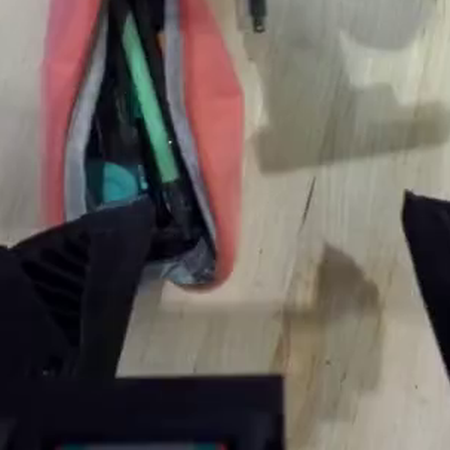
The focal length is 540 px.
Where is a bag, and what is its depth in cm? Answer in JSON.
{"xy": [141, 100], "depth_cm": 30.2}
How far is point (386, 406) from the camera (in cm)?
34.4
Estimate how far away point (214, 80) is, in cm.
28.1
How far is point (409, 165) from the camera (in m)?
0.366
